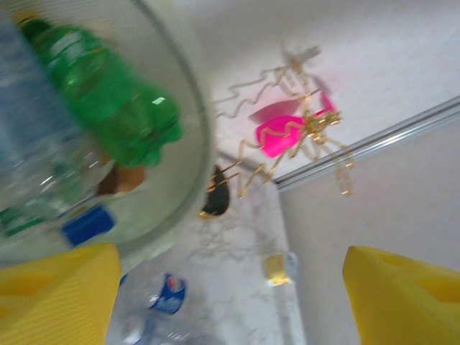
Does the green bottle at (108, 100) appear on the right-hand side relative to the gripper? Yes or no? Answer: no
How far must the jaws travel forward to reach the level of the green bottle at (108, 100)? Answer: About 110 millimetres, forward only.
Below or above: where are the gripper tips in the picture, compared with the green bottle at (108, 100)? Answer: The gripper tips appear below the green bottle at (108, 100) in the picture.
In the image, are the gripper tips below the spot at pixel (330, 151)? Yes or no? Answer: Yes.
